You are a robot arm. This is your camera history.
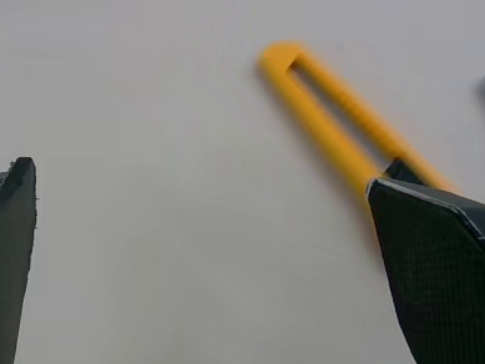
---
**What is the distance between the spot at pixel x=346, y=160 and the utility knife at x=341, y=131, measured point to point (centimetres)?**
1.9

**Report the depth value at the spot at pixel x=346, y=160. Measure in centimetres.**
22.5

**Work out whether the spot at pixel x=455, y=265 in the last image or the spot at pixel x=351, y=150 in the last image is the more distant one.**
spot at pixel x=351, y=150 in the last image

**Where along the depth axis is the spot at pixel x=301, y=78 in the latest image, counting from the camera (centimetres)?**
27.4

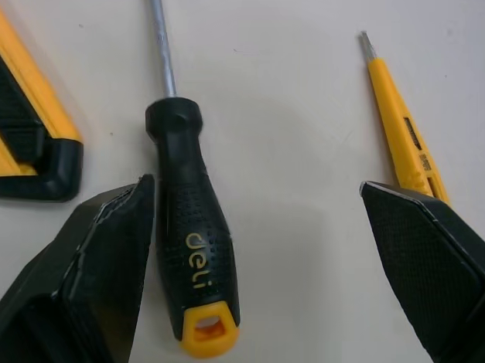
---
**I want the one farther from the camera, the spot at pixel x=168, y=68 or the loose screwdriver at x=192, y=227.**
spot at pixel x=168, y=68

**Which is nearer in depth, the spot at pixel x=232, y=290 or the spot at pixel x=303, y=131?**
spot at pixel x=232, y=290

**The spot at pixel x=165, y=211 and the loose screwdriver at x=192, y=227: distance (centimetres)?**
1.2

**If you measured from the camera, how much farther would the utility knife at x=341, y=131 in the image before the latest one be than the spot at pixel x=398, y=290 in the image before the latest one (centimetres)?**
14.7

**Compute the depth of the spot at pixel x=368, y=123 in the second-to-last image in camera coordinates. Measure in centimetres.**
24.1

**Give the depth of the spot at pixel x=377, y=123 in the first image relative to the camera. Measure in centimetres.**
24.0

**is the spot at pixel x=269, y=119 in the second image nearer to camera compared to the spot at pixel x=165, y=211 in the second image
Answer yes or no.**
no

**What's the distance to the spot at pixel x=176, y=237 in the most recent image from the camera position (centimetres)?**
10.0

